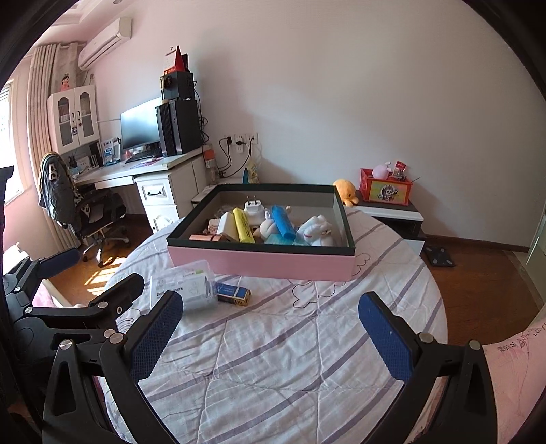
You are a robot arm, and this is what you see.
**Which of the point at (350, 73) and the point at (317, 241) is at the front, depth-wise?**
the point at (317, 241)

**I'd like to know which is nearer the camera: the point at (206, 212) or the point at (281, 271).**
the point at (281, 271)

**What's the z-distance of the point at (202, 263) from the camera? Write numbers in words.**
twenty-six centimetres

